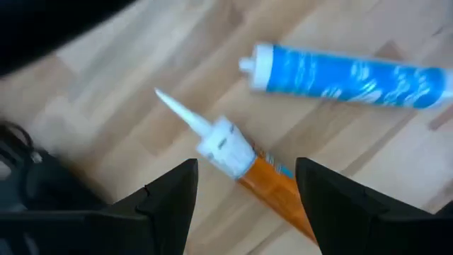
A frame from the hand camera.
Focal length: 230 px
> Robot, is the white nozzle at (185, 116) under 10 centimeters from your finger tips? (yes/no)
No
